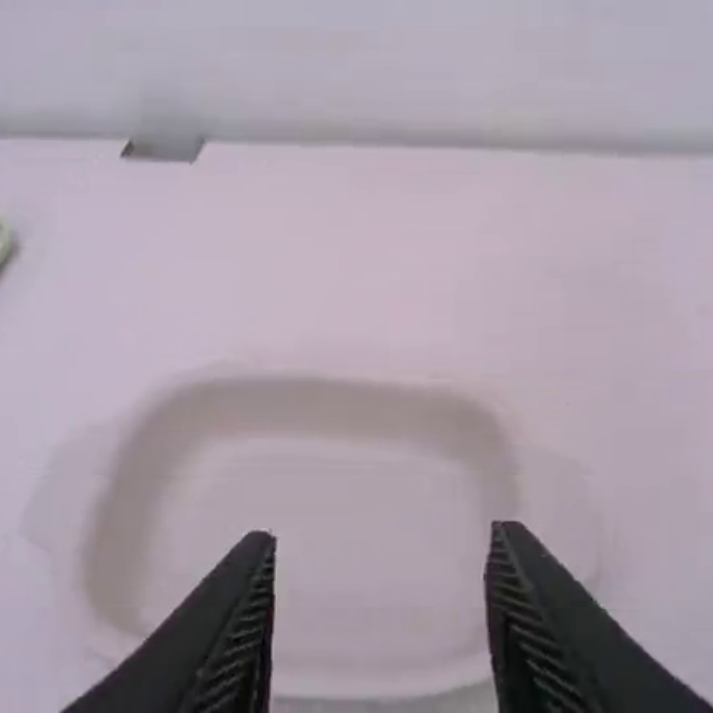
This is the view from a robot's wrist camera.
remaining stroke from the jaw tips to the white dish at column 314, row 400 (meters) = 0.21
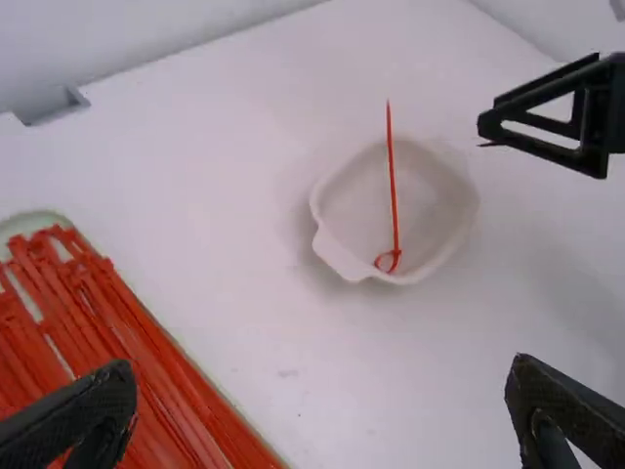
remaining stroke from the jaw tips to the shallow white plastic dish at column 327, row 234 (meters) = 0.24
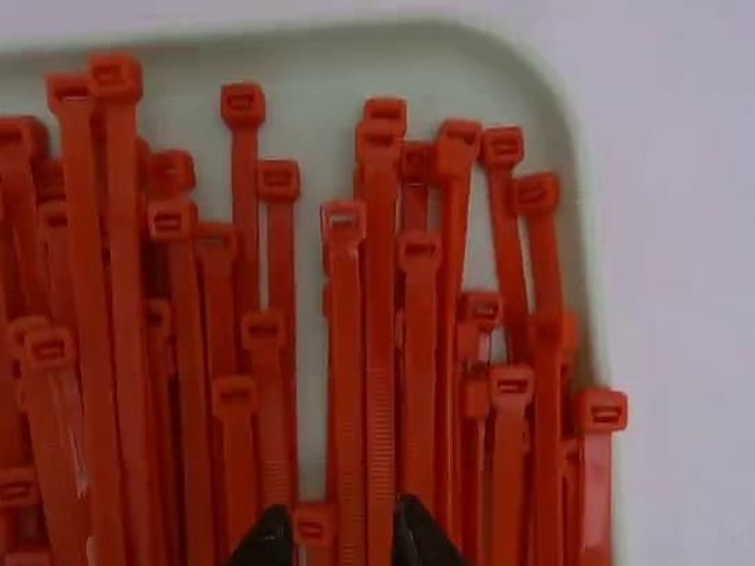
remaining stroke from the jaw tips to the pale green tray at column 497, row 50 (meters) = 0.06
